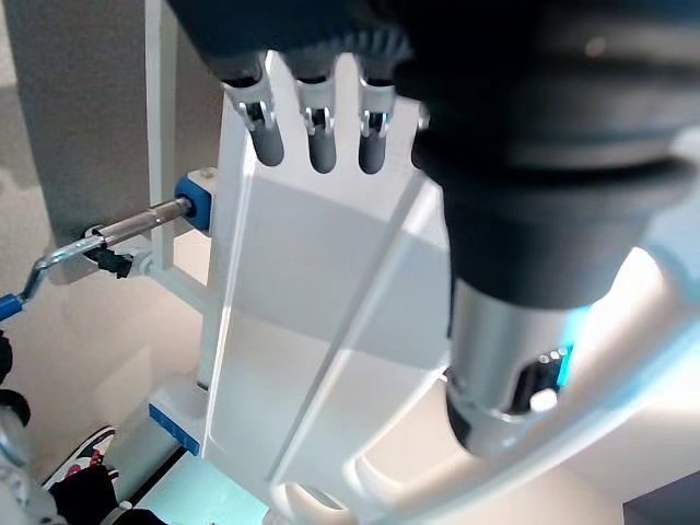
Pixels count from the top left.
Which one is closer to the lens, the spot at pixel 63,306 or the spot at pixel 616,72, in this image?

spot at pixel 616,72

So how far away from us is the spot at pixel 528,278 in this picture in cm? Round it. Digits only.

6

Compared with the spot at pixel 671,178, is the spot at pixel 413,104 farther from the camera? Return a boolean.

True

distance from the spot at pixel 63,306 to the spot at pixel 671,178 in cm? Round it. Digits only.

82

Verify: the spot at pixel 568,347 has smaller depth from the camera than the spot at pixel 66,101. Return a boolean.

True

